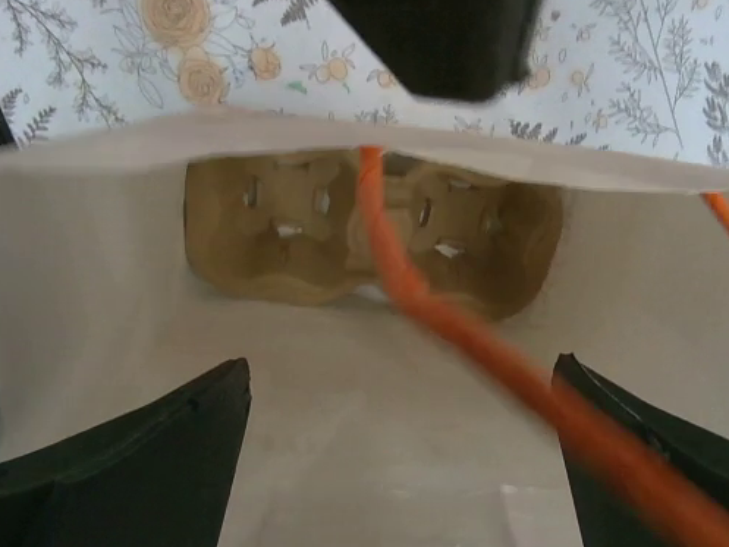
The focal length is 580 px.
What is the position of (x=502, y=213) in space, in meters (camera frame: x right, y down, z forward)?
(0.086, -0.037, 0.354)

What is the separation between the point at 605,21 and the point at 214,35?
0.807 ft

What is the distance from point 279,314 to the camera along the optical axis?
356mm

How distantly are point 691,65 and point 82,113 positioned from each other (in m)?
0.392

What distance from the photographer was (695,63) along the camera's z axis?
1.239ft

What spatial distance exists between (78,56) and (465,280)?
0.265 meters

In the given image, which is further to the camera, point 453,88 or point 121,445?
point 121,445

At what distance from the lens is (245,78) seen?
0.360 meters

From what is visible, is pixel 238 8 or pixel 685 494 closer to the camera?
pixel 685 494

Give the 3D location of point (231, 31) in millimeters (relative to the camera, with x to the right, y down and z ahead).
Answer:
(-79, -144, 354)

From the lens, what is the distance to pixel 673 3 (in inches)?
14.51

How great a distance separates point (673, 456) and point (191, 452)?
85mm

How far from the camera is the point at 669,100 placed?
15.02 inches

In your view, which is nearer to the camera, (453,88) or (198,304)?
(453,88)

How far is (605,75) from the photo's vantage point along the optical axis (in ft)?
1.230

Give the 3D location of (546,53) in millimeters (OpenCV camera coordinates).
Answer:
(118, -142, 370)

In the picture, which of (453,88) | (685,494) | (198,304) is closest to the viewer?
(453,88)

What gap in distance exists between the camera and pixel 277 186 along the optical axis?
1.152ft

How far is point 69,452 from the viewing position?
8.9 cm

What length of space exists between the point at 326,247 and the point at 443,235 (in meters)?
0.074

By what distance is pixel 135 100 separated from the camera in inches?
14.12

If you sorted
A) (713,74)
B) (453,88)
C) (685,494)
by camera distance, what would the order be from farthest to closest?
(713,74)
(685,494)
(453,88)
